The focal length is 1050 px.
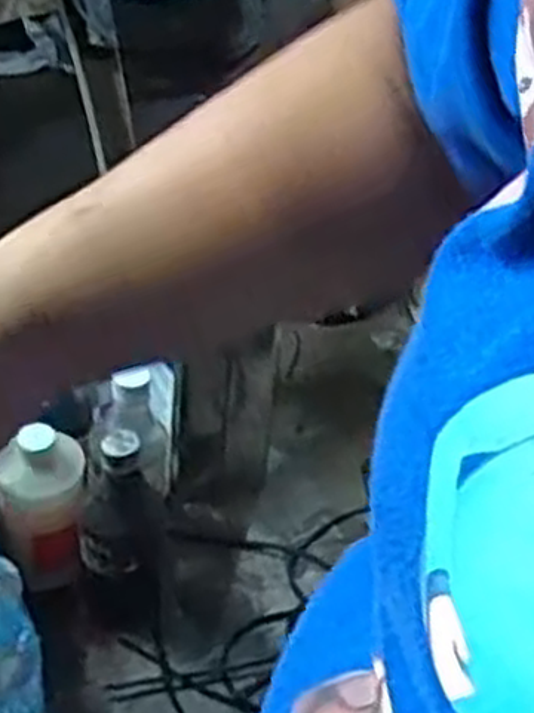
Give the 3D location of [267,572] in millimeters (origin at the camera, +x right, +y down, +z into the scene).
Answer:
(0, 190, 955)

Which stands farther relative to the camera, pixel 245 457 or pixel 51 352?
pixel 245 457

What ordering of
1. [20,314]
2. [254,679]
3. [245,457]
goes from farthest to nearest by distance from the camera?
[245,457] → [254,679] → [20,314]

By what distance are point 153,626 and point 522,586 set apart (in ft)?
2.455

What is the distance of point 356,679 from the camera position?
242 millimetres

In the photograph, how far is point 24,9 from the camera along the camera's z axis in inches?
39.44

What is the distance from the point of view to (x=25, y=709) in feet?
2.150

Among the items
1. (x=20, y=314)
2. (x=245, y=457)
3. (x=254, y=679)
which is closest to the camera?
(x=20, y=314)

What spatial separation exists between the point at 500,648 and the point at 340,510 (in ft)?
2.768

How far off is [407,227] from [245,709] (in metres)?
0.595

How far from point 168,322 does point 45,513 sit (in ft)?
1.742

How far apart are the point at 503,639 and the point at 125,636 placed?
29.25 inches

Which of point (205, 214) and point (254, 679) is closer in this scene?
point (205, 214)

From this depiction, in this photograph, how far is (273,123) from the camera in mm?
366

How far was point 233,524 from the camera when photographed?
38.72 inches

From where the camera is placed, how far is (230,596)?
3.071ft

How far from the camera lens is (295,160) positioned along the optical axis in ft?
1.186

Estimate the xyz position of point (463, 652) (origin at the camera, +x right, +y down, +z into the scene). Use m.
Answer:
(0.031, 0.047, 0.174)

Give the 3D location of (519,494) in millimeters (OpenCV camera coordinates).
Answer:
(40, 22, 172)

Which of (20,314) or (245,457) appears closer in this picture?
(20,314)

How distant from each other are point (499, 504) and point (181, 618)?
0.755 metres

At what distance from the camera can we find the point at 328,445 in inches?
43.26

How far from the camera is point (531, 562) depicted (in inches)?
6.57
